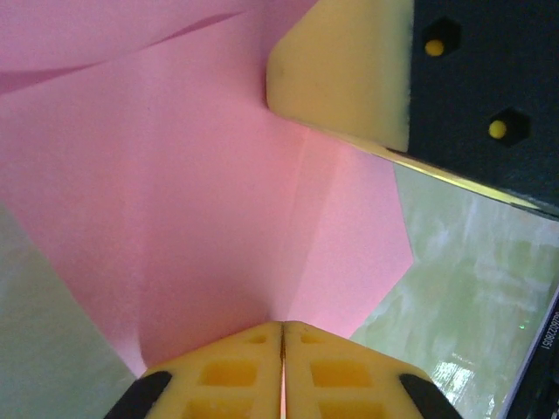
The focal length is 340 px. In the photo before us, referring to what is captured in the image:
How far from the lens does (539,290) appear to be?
0.269 metres

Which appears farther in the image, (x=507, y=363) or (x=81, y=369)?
(x=507, y=363)

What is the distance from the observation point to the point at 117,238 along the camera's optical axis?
6.7 centimetres

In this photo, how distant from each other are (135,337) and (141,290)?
0.033 feet

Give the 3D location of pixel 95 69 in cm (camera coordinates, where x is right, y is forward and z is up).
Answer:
(-3.3, 6.2, 2.5)

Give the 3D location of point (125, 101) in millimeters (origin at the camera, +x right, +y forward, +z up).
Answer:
(-30, 65, 21)

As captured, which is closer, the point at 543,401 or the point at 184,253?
the point at 184,253

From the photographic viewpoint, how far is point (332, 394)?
58 millimetres

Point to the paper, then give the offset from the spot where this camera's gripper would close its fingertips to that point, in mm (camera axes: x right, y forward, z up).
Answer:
(201,201), offset (-19, -17, 32)

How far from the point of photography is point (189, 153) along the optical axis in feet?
0.245

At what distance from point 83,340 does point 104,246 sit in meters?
0.018

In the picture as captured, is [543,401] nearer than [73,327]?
No

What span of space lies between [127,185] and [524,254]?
0.863ft

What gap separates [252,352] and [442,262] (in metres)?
0.117

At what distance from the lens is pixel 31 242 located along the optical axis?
0.191 ft

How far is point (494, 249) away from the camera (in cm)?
19.8

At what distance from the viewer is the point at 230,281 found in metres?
0.085

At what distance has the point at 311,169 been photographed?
98 millimetres
